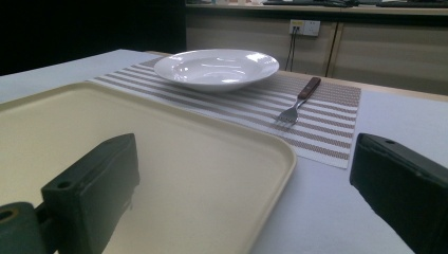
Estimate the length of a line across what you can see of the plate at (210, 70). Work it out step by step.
Actual size ~ 19.2 cm
Edge pixels: (154, 70), (277, 70)
Size in pixels = 277 - 154 = 123 px
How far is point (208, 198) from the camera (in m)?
0.178
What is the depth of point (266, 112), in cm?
30.7
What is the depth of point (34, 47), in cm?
69.9
